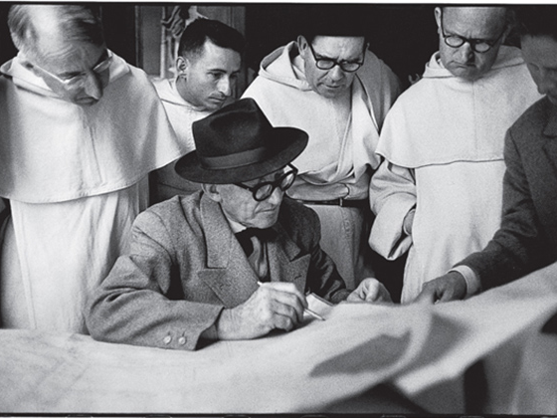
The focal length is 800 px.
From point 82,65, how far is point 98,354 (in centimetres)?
87

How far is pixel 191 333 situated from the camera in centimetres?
229

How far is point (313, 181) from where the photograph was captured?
8.05ft

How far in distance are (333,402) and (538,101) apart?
3.62 ft

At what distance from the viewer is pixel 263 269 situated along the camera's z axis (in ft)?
7.89

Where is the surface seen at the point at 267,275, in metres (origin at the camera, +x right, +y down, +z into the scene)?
(-0.03, 0.20, 2.40)

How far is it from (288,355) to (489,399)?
61cm

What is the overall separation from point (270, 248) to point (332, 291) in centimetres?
23

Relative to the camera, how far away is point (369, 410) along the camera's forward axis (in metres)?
2.34

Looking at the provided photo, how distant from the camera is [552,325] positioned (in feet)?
7.81

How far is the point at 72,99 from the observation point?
2417 mm

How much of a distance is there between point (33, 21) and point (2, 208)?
1.88ft

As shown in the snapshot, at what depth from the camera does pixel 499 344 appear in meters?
2.32

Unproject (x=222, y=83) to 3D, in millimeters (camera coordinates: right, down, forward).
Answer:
(-170, -380, 2409)

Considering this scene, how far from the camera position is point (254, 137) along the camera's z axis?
7.57ft

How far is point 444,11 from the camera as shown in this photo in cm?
243

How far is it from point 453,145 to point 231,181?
0.71 m

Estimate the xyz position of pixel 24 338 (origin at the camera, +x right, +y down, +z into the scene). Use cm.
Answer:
(-77, 40, 242)
